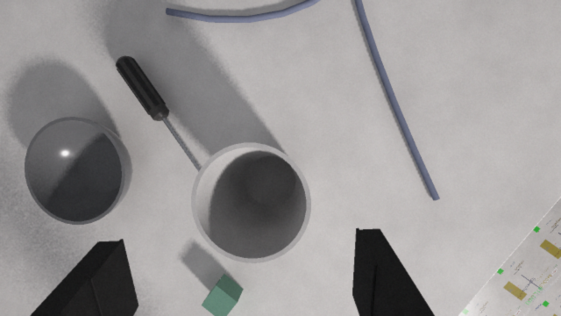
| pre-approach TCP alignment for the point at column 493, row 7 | right: 19.8 cm / up: 9.5 cm |
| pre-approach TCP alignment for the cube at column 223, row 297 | left: 3.7 cm / down: 15.0 cm |
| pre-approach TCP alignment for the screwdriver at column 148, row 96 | left: 10.3 cm / up: 2.1 cm |
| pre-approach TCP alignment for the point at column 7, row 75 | left: 25.8 cm / up: 3.8 cm |
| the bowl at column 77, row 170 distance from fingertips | 28.7 cm |
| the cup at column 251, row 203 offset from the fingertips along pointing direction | 17.3 cm |
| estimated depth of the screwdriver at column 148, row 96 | 27.3 cm |
